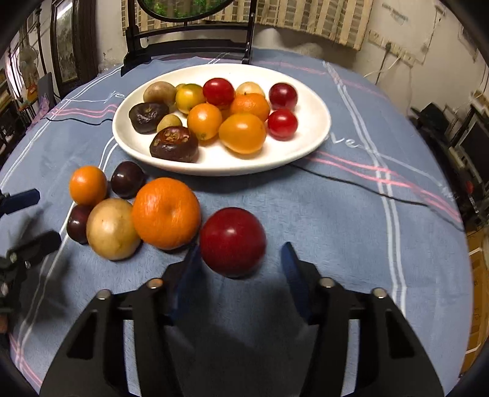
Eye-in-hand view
from the camera's view, the red fruit near (232, 241) is, relative to the tan round fruit near (111, 228), on the right.
The white oval plate near (213, 169), as compared with the tan round fruit near (111, 228), is found further to the right in the image.
The way the white oval plate near (213, 169) must go, vertically in the frame, to land at the red fruit near (232, 241) is down.
With the camera unmoved, the horizontal direction the mandarin near (166, 213) must move in to be centred is right.
